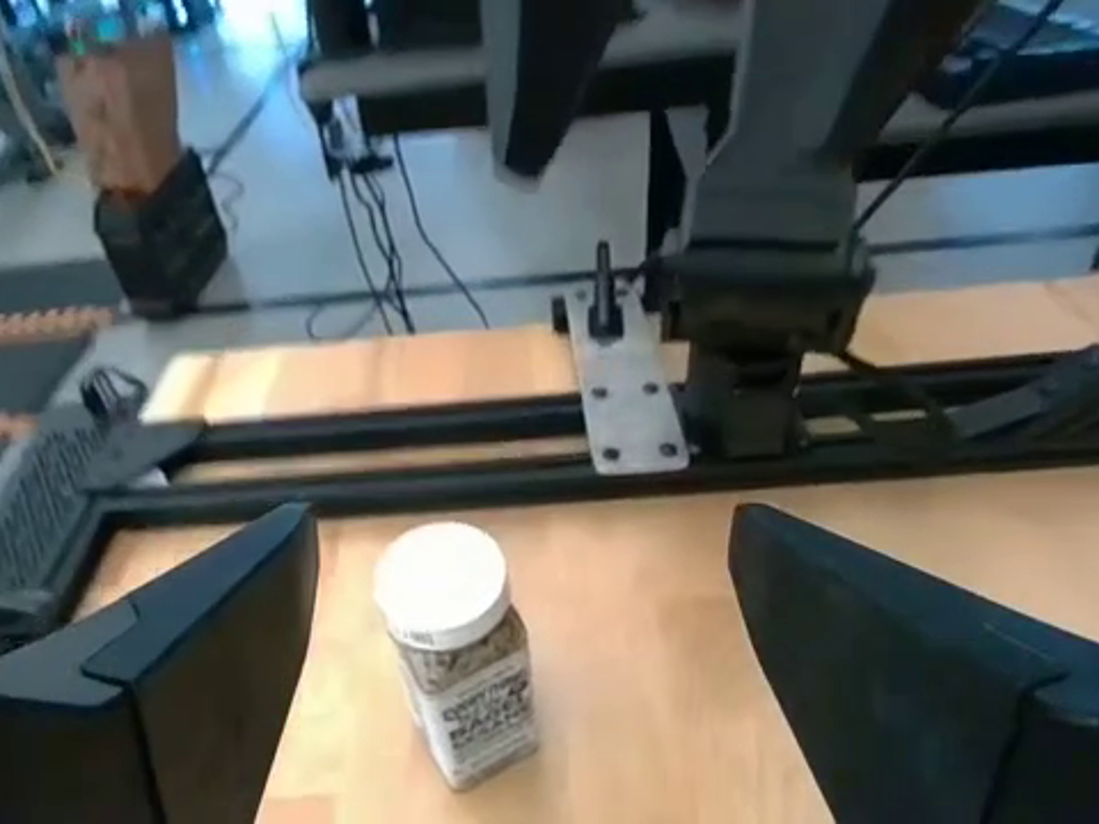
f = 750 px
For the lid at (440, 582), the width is 4.3cm.
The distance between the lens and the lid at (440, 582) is 24.4cm.
